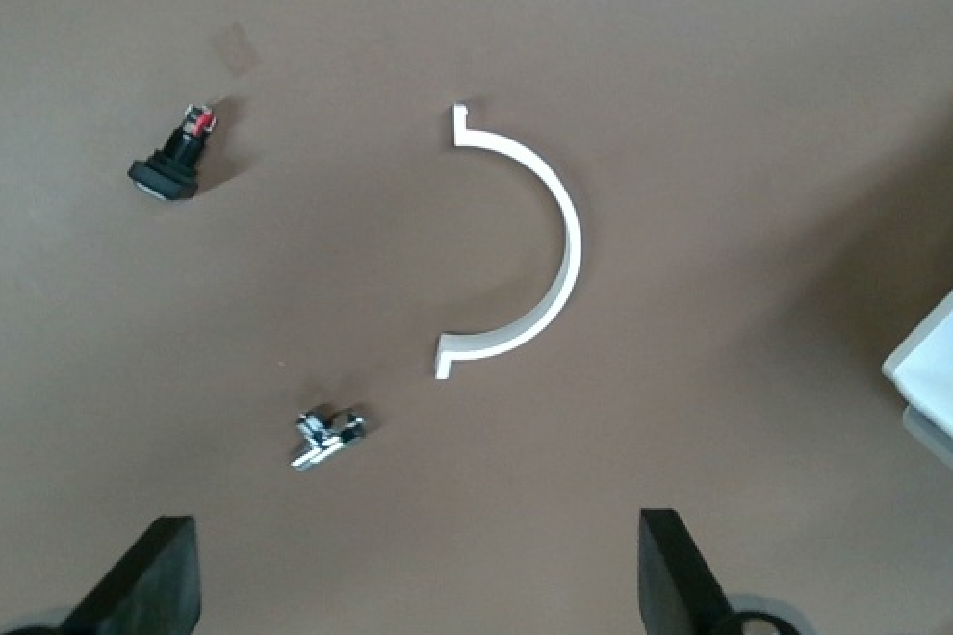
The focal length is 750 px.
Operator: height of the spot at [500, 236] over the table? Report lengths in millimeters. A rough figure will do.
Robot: 0 mm.
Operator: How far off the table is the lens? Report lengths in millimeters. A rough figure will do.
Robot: 502 mm.
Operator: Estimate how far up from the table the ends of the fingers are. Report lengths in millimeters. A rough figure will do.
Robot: 363 mm.
